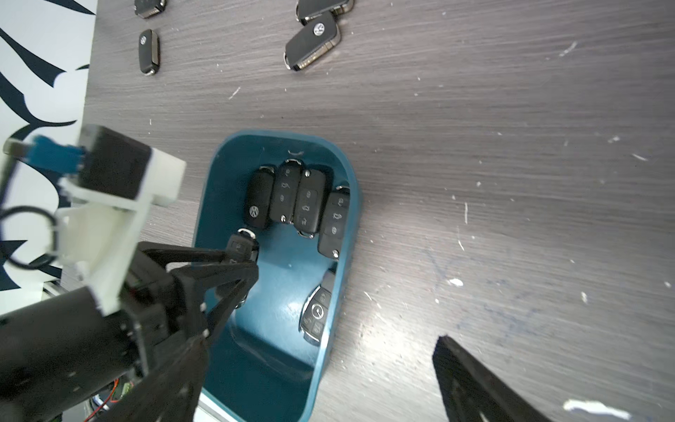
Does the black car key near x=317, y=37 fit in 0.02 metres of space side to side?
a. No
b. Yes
a
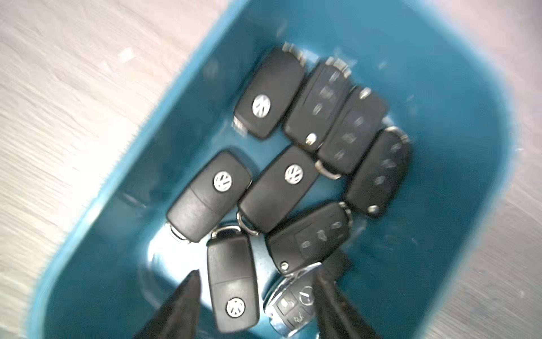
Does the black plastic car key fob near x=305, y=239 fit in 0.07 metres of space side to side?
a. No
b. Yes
b
